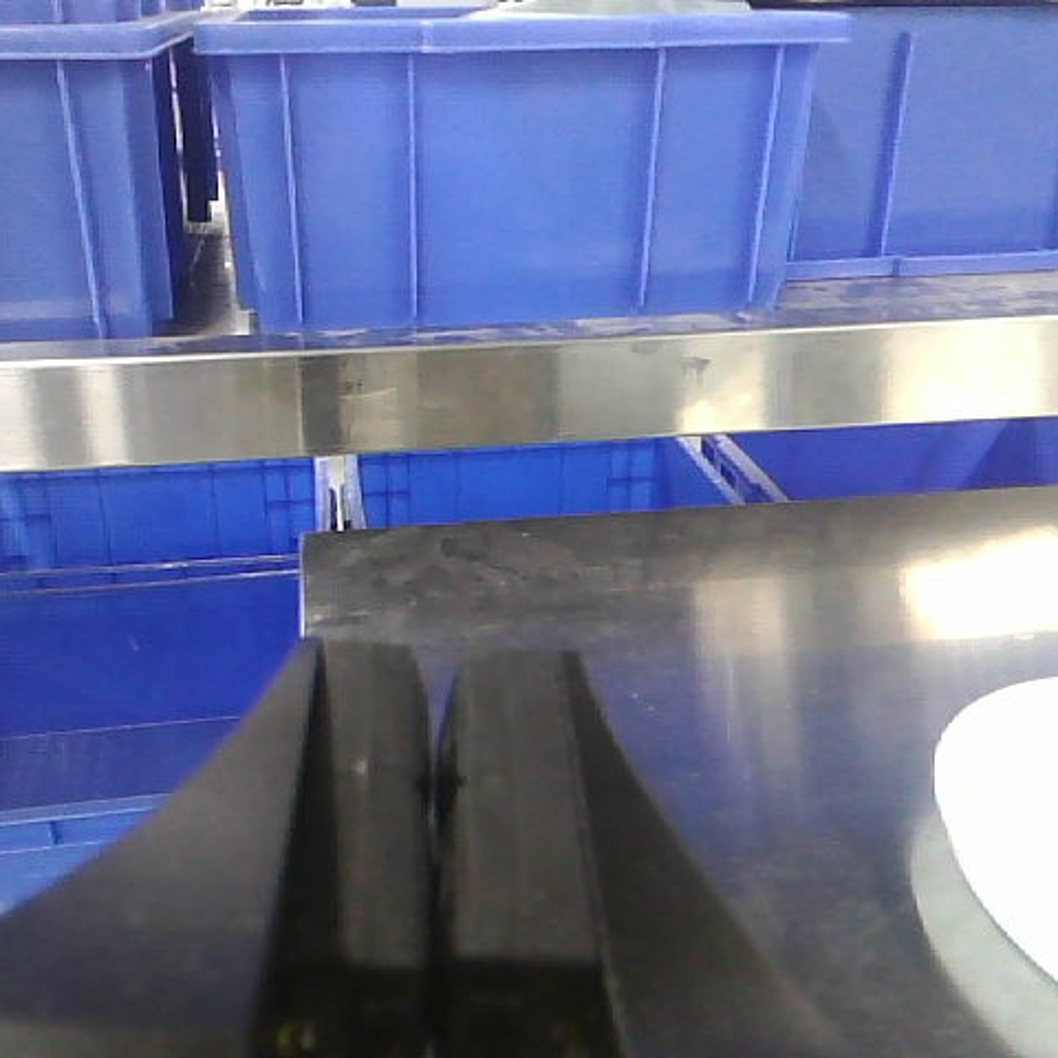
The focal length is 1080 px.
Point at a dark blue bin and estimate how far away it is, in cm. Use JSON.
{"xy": [192, 519], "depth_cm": 147.0}
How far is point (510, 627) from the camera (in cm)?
50.7
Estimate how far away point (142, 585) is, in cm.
109.0
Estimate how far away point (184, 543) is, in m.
1.477
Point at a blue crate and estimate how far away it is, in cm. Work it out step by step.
Location: (437, 166)
Opposite edges: (224, 171), (799, 158)
Size in pixels = √((799 - 224)² + (171 - 158)²) = 575 px
Actual size ≈ 32.9 cm
Distance from the camera = focal length × actual size / size in pixels = 1080 × 32.9 / 575 = 61.8 cm
